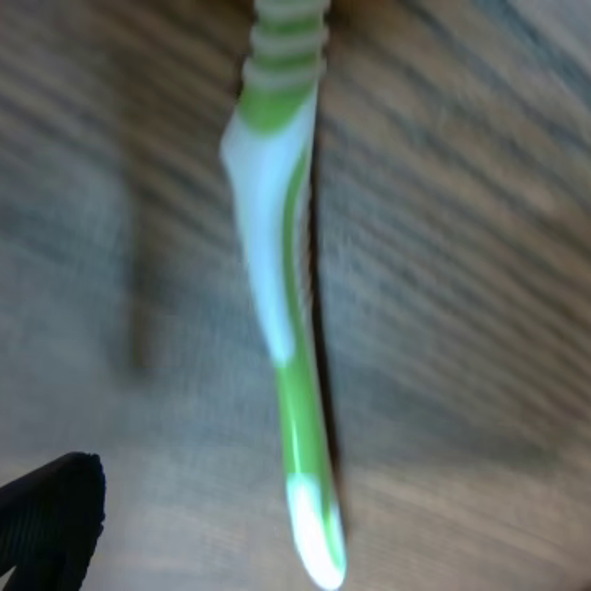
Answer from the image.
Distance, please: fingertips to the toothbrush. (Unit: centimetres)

roughly 6.0 centimetres

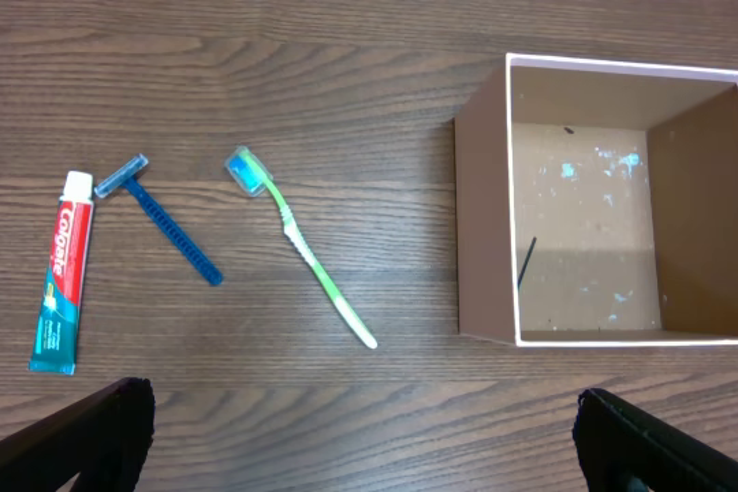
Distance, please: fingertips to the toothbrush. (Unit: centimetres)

roughly 28.2 centimetres

